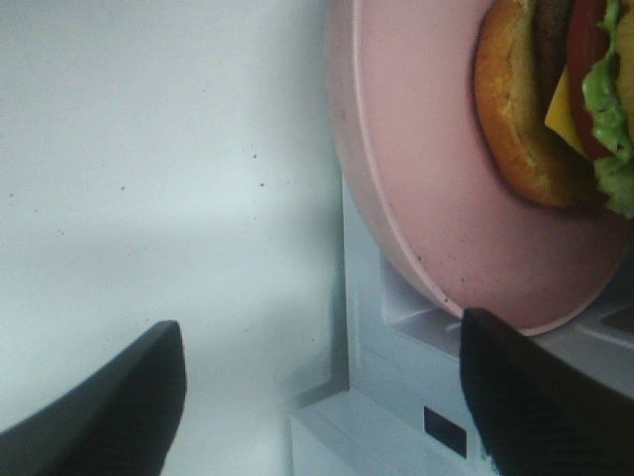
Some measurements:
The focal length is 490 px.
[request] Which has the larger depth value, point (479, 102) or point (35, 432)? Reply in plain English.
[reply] It's point (479, 102).
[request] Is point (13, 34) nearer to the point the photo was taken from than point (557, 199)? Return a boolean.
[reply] true
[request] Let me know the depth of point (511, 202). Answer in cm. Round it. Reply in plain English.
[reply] Close to 24 cm.
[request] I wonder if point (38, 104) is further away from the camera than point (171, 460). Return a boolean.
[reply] false
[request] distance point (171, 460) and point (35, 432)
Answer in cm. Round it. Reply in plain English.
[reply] approx 16 cm
